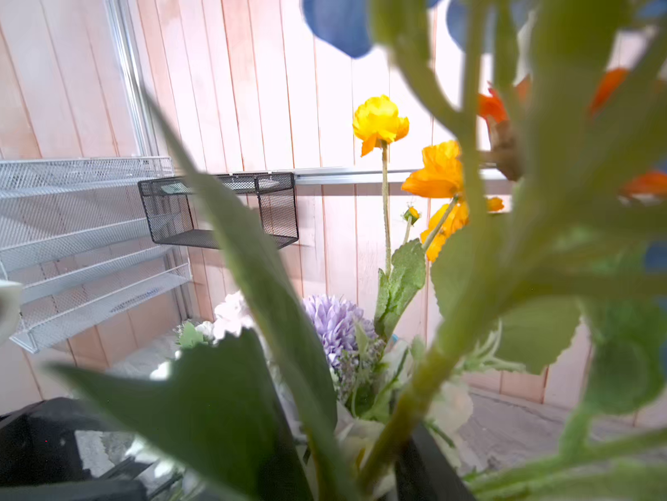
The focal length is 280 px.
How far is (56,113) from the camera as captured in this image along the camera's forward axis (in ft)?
1.925

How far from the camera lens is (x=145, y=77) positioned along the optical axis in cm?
70.1

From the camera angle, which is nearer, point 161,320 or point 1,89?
point 1,89

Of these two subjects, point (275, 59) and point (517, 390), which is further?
point (275, 59)

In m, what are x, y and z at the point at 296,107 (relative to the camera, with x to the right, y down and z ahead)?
(-0.077, -0.274, 0.566)

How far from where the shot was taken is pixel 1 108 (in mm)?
516

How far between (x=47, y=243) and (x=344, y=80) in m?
0.655

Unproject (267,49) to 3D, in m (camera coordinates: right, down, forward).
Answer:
(-0.135, -0.380, 0.557)

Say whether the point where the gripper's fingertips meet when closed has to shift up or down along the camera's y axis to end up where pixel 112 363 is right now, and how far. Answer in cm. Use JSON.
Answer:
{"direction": "down", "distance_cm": 22.1}

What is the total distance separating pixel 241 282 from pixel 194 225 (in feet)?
2.422

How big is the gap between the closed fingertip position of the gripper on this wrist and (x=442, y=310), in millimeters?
49

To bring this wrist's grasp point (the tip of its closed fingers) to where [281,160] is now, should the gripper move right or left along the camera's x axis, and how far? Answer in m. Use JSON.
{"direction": "left", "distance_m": 0.115}

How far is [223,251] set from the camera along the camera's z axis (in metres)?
0.081

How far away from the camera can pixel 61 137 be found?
1.957 feet

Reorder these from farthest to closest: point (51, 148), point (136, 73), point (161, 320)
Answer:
point (161, 320), point (136, 73), point (51, 148)

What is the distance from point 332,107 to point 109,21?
59.5cm

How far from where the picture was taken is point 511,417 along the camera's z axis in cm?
45.9

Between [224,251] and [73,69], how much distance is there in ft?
2.758

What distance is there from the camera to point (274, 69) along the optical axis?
563mm

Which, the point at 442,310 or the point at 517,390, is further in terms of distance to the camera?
the point at 517,390

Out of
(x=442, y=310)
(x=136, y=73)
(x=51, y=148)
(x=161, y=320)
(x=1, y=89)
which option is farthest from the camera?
(x=161, y=320)

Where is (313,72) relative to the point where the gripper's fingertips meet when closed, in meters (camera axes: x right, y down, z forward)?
(-0.039, -0.370, 0.439)

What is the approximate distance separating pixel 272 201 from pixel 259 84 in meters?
0.232

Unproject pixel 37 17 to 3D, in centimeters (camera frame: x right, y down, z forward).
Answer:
(-59.5, -43.9, 54.9)

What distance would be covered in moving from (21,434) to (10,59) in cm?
72.7

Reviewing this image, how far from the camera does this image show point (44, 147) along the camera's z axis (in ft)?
1.880

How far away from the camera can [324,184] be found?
587 millimetres
